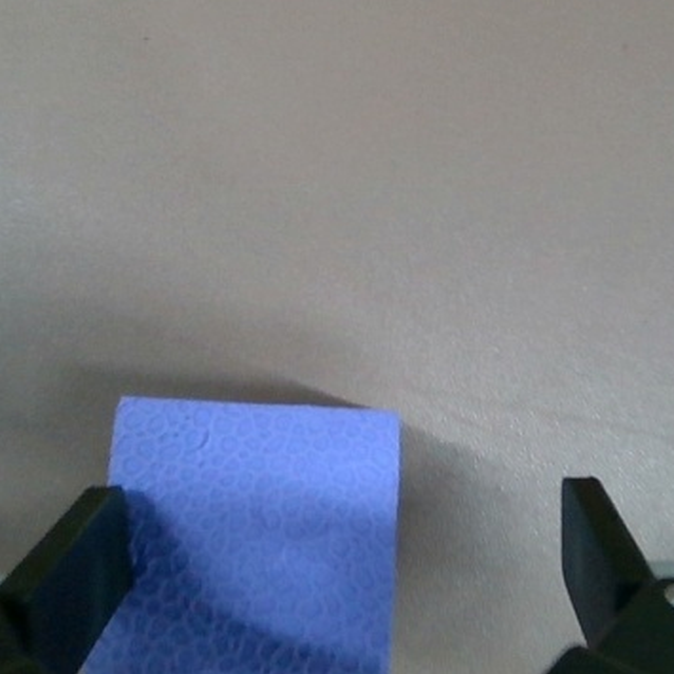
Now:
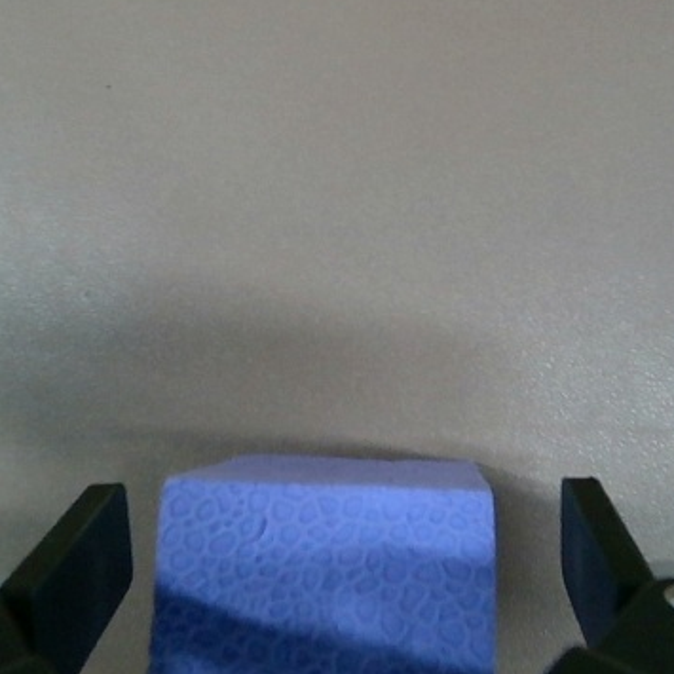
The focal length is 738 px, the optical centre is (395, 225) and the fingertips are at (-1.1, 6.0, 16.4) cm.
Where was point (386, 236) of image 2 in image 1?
[375, 216]
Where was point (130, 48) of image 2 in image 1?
[170, 7]
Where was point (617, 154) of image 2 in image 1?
[581, 182]
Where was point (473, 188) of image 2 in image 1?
[457, 189]
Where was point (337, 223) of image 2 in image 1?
[334, 197]
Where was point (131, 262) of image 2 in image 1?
[140, 200]
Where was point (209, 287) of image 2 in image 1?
[208, 236]
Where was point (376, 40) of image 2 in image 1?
[393, 45]
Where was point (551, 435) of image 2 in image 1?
[489, 409]
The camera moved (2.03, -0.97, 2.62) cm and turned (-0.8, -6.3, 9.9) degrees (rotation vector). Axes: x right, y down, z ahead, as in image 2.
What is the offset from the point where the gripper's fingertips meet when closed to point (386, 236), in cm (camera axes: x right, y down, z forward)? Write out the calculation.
In image 1: (375, 216)
Lens distortion: small
Corrected for the turn = (375, 216) rotated by (0.8, 6.3, -9.9) degrees = (454, 202)
Disparity in x = 454 - 386 = 68 px
Pixels from centre = 454 - 395 = 59 px
Depth = (focal length * move right - pixels from centre * move ahead) / disparity = (738 * 2.03 - 59 * 2.62) / 68 = (1498.14 - 154.58) / 68 = 1343.56 / 68 = 19.8 cm
Right of the camera = (x - centre x) * depth / focal length = (386 - 395) * 19.8 / 738 = -0.2 cm
Down from the camera = (y - centre y) * depth / focal length = (236 - 225) * 19.8 / 738 = 0.3 cm
Offset = (right, down, depth) - fingertips = (-0.2, 0.3, 19.8) - (-1.1, 6.0, 16.4) = (0.9, -5.7, 3.4) cm
Between the fingers? no
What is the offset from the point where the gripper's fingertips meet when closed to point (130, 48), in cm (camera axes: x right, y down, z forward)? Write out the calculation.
In image 1: (170, 7)
Lens distortion: small
Corrected for the turn = (170, 7) rotated by (0.8, 6.3, -9.9) degrees = (221, 36)
Disparity in x = 221 - 130 = 91 px
Pixels from centre = 221 - 395 = -174 px
Depth = (focal length * move right - pixels from centre * move ahead) / disparity = (738 * 2.03 - (-174) * 2.62) / 91 = (1498.14 - (-455.88)) / 91 = 1954.02 / 91 = 21.5 cm
Right of the camera = (x - centre x) * depth / focal length = (130 - 395) * 21.5 / 738 = -7.7 cm
Down from the camera = (y - centre y) * depth / focal length = (48 - 225) * 21.5 / 738 = -5.2 cm
Offset = (right, down, depth) - fingertips = (-7.7, -5.2, 21.5) - (-1.1, 6.0, 16.4) = (-6.6, -11.2, 5.1) cm
Between the fingers? no
